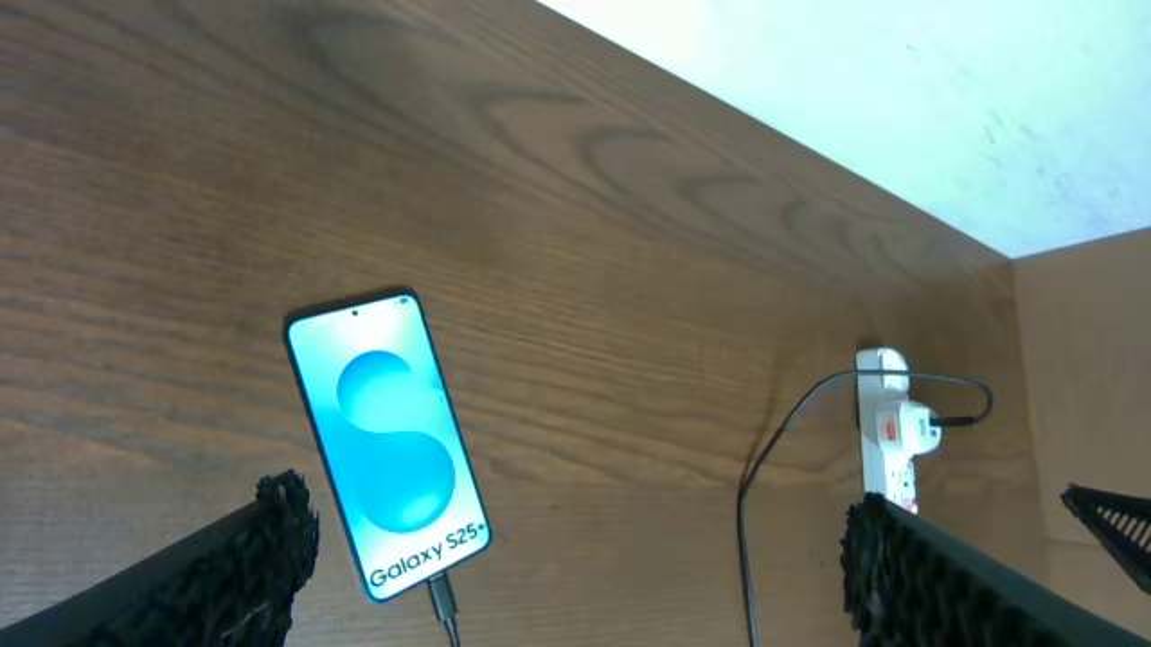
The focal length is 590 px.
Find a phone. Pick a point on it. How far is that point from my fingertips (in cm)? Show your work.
Where the fingertips would meet: at (574, 531), depth ≈ 9.5 cm
Phone: at (373, 389), depth ≈ 31.9 cm
Forward = object depth - fingertip depth = 31.9 - 9.5 = 22.4 cm
Right of the fingertips ≈ -11.2 cm
Down from the fingertips ≈ 0.2 cm
Straight-line distance = √(forward² + right² + down²) = √(22.4² + (-11.2)² + 0.2²) = 25.0 cm
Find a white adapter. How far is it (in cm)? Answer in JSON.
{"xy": [901, 434], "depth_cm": 53.6}
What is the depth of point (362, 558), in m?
0.303
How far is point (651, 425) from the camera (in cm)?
43.6
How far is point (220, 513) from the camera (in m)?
0.278
